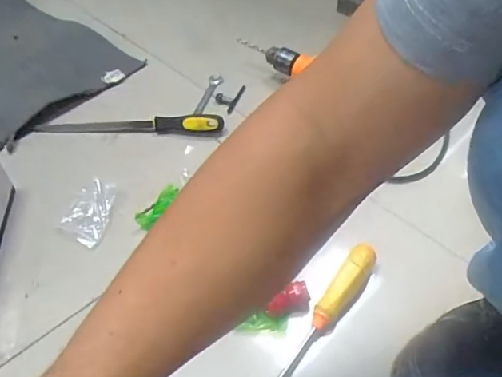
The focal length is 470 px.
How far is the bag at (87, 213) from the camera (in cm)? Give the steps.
Opposite edges: (113, 184), (74, 239)
Physical span: about 8.9 cm
Span in the image = sqrt((113 - 74)^2 + (239 - 184)^2) = 67 px
Depth = focal length * physical span / span in the image = 470 * 8.9 / 67 = 62.4 cm
